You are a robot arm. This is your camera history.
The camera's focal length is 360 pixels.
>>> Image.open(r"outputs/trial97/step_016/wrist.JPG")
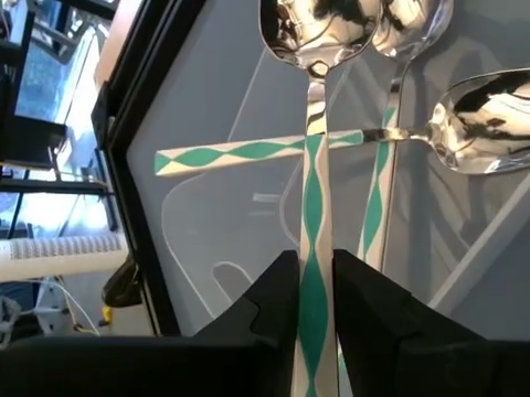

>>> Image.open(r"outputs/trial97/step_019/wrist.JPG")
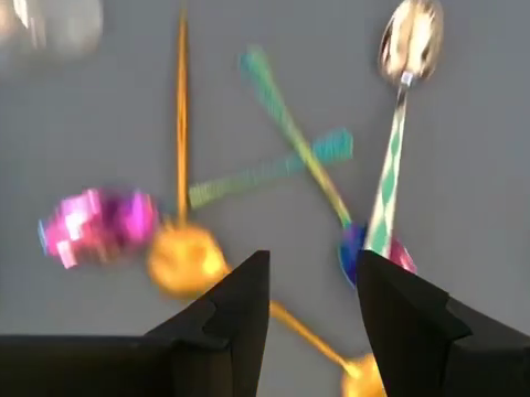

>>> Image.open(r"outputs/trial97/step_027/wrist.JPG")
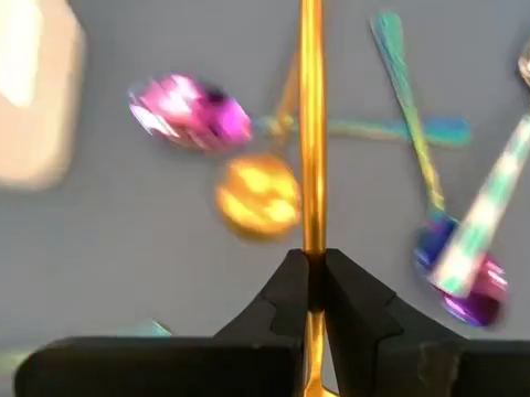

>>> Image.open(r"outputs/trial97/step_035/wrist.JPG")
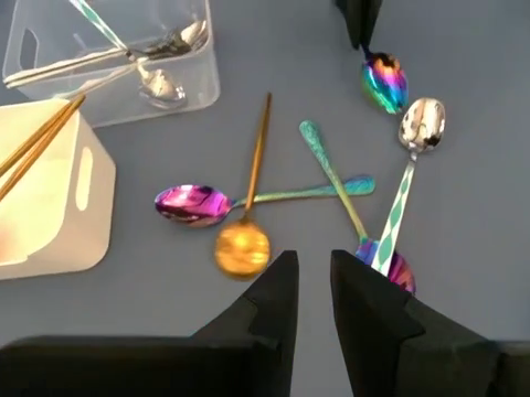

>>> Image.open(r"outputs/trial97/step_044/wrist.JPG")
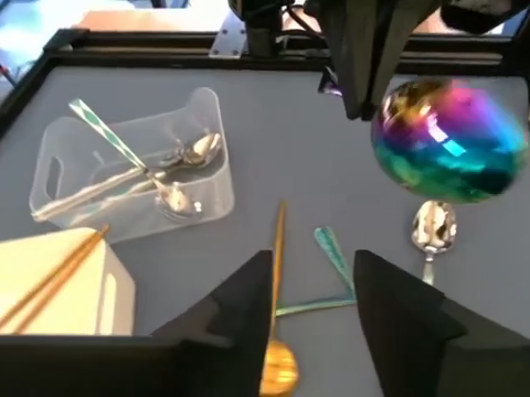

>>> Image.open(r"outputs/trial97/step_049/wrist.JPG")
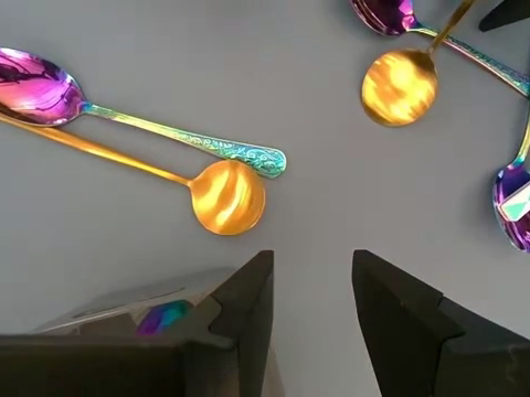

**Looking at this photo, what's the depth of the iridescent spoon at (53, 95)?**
218 millimetres

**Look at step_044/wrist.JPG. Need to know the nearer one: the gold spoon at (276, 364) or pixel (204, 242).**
The gold spoon at (276, 364)

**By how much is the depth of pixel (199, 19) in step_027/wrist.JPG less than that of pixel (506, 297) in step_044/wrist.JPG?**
84 millimetres

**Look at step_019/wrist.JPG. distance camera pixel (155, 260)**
231 millimetres

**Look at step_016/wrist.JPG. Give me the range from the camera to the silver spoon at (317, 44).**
120 millimetres

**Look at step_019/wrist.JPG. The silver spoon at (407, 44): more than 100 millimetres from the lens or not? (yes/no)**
Yes

